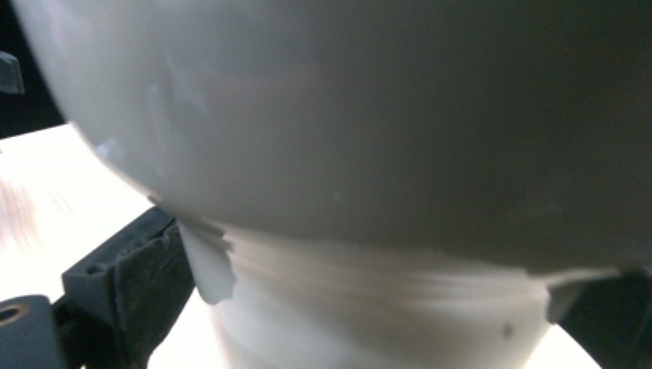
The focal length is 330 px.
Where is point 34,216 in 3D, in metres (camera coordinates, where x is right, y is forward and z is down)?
(-0.213, 0.243, 0.022)

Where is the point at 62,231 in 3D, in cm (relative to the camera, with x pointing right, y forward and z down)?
(-18.3, 23.1, 3.2)

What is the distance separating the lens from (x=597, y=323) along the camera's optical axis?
6.7 cm

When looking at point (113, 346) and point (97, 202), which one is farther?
point (97, 202)

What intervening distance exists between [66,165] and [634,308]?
38.3 cm

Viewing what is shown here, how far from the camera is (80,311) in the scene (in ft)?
0.193

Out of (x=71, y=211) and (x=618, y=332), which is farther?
(x=71, y=211)

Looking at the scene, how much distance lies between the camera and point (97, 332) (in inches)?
2.37

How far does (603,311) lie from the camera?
6.6cm

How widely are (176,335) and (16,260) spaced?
12.7 centimetres

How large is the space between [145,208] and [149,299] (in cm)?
21.4

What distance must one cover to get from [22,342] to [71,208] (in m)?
0.252

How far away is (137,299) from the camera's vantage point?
0.212 feet

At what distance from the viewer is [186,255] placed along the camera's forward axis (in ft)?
0.262

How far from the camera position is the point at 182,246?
78 millimetres

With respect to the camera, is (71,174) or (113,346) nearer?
(113,346)

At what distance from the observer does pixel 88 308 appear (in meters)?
0.059

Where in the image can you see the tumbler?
(346, 154)
